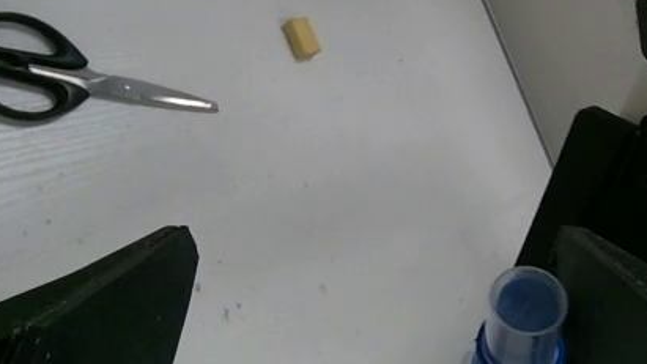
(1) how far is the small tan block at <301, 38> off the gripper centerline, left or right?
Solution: 7.5 cm to the left.
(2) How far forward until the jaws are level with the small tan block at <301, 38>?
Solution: 33.6 cm.
